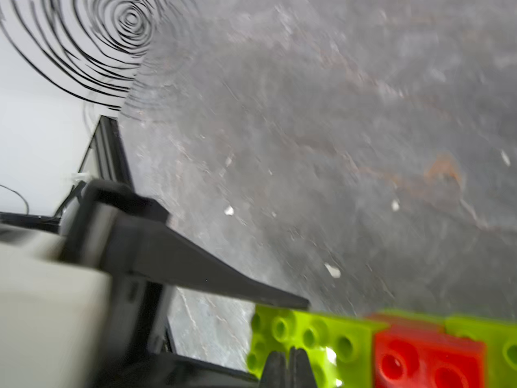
> how far is the hand from the red brick located at 427,387 at the finger tips
Tell me briefly.
4.5 centimetres from the fingertips.
